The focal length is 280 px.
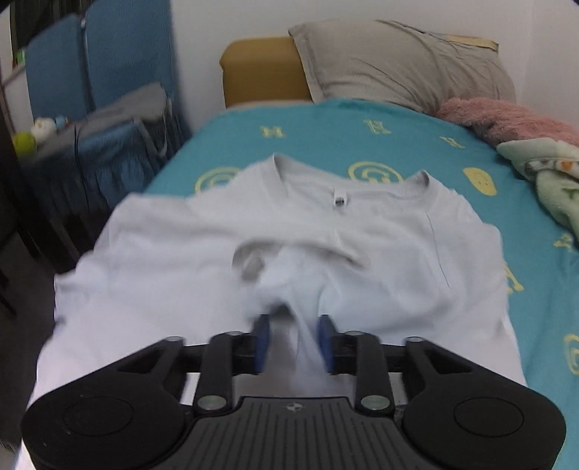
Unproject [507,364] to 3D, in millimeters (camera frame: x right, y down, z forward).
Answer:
(149, 85, 131)

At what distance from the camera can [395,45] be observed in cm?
55.2

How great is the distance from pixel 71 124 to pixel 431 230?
980 mm

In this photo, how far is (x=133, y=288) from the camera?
7.90 inches

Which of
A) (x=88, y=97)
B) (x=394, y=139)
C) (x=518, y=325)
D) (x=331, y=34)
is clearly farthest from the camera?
(x=88, y=97)

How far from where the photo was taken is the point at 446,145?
1.464 feet

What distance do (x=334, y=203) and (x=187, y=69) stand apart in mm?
880

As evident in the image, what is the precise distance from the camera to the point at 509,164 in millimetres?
420

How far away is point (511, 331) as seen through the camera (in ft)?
0.483

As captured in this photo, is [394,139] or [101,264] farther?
[394,139]

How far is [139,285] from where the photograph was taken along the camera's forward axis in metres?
0.201

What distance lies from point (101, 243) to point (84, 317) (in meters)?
0.089

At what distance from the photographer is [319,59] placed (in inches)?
23.78

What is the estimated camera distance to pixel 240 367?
90mm

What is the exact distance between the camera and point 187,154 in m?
0.434

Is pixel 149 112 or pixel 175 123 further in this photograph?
pixel 175 123

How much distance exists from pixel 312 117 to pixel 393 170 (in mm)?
241

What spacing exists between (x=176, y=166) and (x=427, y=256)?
1.221ft

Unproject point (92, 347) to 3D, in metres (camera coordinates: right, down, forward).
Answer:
(-0.152, 0.083, 0.162)

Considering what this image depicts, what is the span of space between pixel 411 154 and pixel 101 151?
2.269 feet

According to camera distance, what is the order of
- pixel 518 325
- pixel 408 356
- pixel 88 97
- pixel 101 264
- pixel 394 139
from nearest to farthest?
pixel 408 356, pixel 518 325, pixel 101 264, pixel 394 139, pixel 88 97

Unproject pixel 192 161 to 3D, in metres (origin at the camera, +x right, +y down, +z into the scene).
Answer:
(-0.149, -0.115, 0.405)

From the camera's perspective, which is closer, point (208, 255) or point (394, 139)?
point (208, 255)
